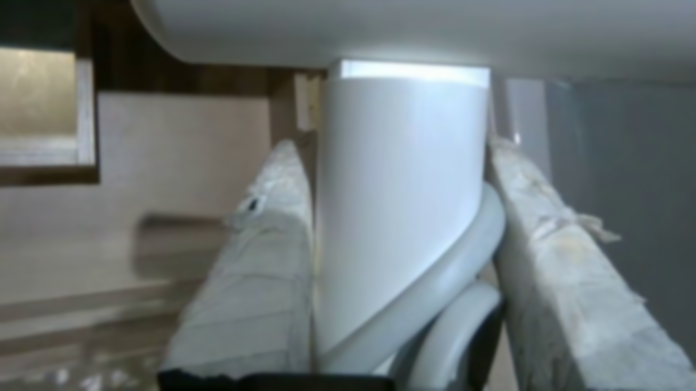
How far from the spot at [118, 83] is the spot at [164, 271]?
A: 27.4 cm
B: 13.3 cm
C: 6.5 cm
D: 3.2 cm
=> A: 27.4 cm
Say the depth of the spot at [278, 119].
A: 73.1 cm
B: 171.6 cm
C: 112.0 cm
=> A: 73.1 cm
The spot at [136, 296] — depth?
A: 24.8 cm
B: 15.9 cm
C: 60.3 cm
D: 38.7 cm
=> C: 60.3 cm
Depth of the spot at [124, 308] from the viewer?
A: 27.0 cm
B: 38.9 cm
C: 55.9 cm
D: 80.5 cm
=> C: 55.9 cm
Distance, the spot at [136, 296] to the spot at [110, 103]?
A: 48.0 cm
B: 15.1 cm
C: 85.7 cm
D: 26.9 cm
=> D: 26.9 cm
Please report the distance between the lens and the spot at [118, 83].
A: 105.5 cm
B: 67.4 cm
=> B: 67.4 cm
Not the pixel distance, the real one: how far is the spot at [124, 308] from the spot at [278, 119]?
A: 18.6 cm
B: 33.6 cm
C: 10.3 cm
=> B: 33.6 cm
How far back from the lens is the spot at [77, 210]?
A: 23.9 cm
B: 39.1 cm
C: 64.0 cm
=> C: 64.0 cm
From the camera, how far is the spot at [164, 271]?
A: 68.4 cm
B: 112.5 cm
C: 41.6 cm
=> A: 68.4 cm
